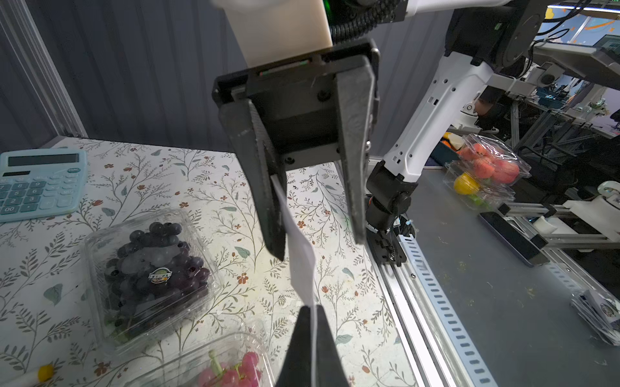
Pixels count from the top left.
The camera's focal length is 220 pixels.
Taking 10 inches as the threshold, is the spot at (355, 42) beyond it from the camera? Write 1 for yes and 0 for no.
0

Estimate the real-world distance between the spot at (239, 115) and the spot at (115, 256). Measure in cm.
Approx. 31.4 centimetres.

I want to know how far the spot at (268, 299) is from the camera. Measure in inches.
Approx. 13.8 inches.

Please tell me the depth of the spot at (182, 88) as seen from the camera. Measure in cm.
Approx. 56.9 centimetres.

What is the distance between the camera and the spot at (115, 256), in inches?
Approx. 11.7 inches.

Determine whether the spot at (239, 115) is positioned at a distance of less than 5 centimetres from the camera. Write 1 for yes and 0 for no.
0

